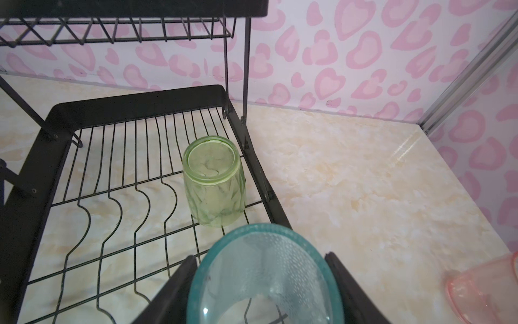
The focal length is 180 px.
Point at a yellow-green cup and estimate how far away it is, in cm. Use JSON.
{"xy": [213, 182], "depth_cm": 18.8}
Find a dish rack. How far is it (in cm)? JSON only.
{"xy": [140, 102], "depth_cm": 34.1}
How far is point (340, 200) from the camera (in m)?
0.32
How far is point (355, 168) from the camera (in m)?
0.37
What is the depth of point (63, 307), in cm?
19.5
